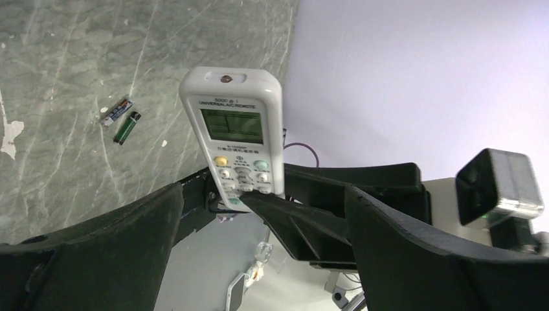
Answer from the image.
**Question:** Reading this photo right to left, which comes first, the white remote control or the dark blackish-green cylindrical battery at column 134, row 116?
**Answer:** the white remote control

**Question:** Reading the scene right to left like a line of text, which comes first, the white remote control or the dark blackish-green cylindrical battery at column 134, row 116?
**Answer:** the white remote control

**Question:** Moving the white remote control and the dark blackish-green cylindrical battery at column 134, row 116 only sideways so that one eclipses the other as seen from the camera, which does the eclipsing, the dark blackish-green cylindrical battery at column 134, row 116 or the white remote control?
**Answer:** the white remote control

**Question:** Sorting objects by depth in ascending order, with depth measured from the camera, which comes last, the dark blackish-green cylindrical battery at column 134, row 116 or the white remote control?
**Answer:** the dark blackish-green cylindrical battery

